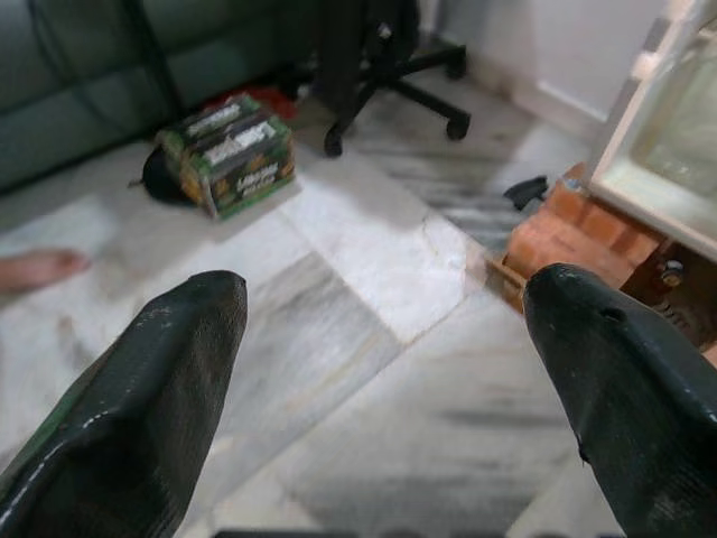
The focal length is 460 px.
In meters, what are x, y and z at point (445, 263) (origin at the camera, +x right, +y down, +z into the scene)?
(0.180, -0.011, 0.987)

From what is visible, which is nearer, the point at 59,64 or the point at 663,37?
the point at 663,37

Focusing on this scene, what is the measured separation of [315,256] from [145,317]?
37.12 inches

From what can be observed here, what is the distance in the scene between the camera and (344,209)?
3.604 feet

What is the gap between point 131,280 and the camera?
0.979m

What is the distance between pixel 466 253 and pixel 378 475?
497 millimetres

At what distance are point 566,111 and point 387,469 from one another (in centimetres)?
104.1

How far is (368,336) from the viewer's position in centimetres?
88.8

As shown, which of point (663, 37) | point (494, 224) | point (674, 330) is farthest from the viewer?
point (494, 224)

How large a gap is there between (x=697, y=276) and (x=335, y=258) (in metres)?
0.716

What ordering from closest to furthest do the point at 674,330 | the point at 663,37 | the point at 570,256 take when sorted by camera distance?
the point at 674,330 → the point at 663,37 → the point at 570,256

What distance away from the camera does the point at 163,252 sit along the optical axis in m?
1.026

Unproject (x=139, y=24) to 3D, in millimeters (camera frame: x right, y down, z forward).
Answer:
(-462, -510, 944)

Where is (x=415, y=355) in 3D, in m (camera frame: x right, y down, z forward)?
(0.100, 0.162, 0.857)

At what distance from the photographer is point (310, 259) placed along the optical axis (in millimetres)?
1005

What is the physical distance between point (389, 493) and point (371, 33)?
819mm

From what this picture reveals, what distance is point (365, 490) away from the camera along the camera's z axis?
28.24 inches

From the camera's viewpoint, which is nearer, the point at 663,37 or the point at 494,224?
the point at 663,37

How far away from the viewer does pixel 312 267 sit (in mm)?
992

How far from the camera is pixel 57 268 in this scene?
3.245ft

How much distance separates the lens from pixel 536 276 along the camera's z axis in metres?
0.097

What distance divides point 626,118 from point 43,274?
3.771ft

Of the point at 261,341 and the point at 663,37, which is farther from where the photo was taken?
the point at 261,341
